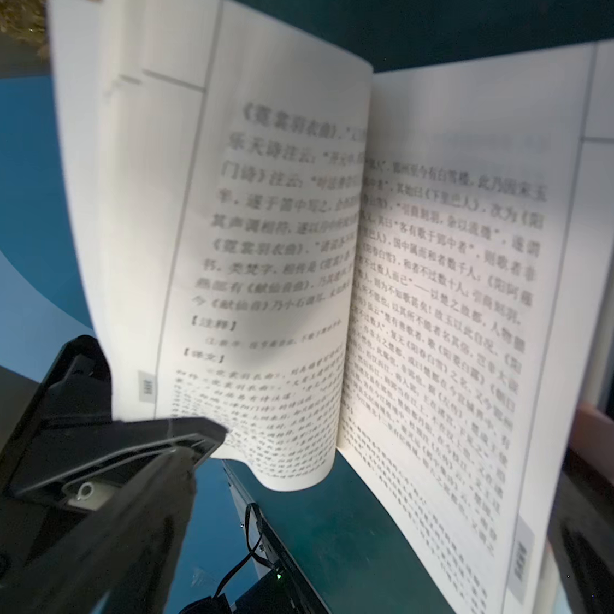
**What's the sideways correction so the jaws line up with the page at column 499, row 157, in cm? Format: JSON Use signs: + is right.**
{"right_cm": 3.1}

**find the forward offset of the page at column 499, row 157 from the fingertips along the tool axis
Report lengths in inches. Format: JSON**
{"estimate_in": 1.3}

